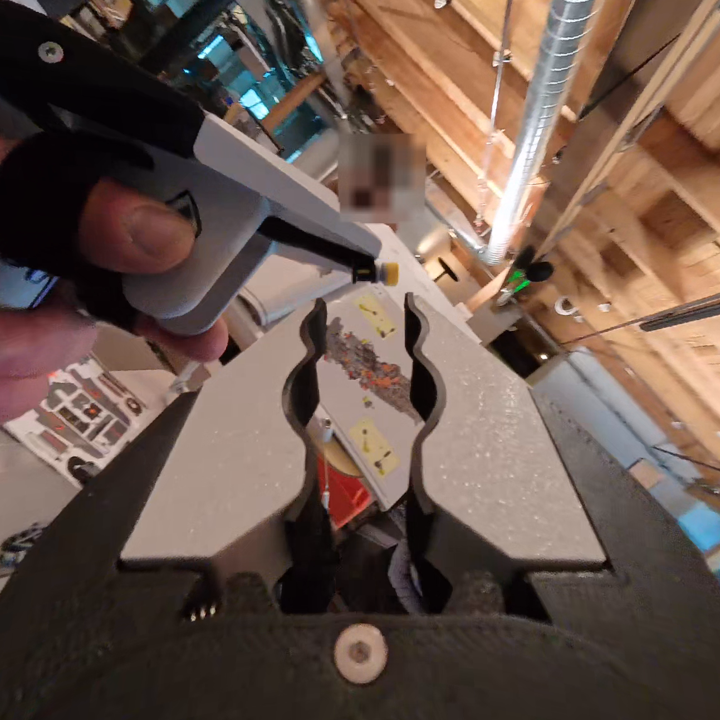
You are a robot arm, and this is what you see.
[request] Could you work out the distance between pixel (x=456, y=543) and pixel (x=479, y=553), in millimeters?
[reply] I get 4 millimeters.
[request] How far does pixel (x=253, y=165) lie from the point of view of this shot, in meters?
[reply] About 0.129 meters from the camera.
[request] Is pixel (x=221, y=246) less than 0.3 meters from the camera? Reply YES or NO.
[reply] YES.
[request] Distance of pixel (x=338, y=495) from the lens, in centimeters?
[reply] I'd say 64.0 centimeters.
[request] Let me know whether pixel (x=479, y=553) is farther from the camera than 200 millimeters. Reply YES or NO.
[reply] NO.
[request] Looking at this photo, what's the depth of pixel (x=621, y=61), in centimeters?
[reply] The camera is 186.1 centimeters from pixel (x=621, y=61).
